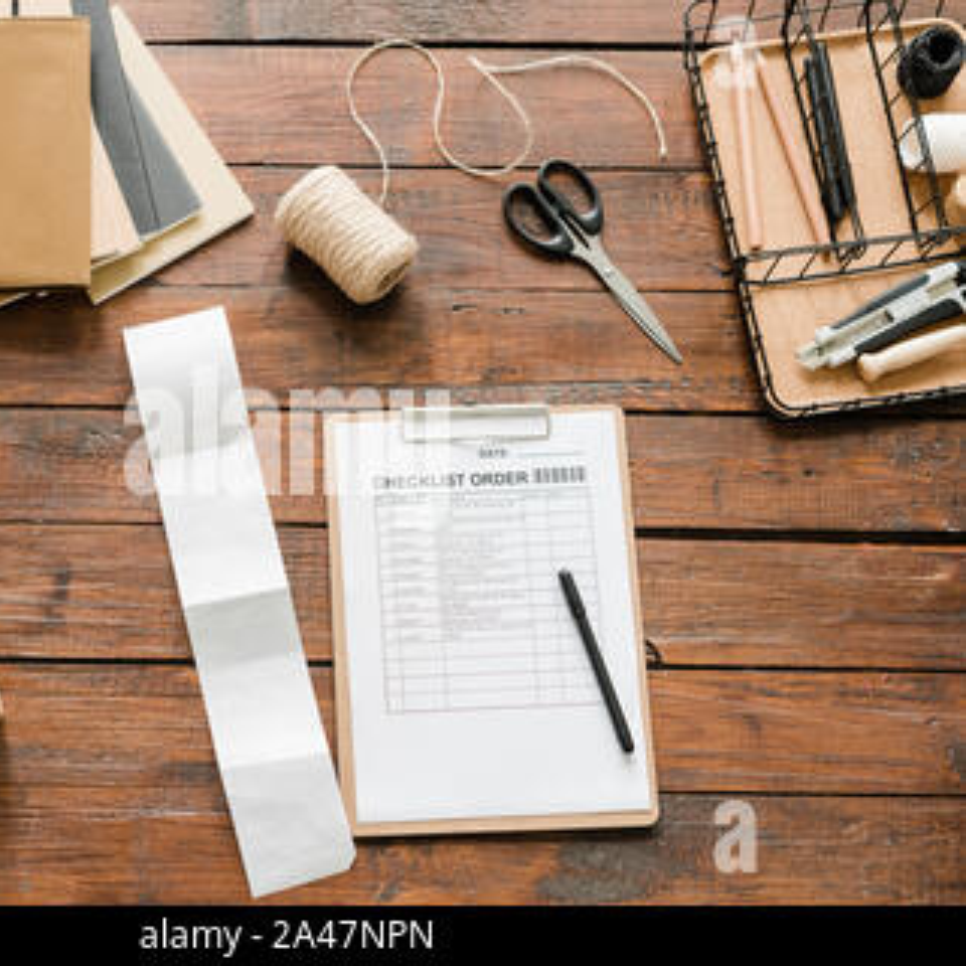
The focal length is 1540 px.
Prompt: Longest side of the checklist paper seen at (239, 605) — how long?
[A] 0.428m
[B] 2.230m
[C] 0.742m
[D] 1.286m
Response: [A]

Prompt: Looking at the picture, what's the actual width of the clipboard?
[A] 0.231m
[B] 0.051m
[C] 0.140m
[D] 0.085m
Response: [A]

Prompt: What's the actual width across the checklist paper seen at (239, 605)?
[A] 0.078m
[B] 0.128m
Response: [A]

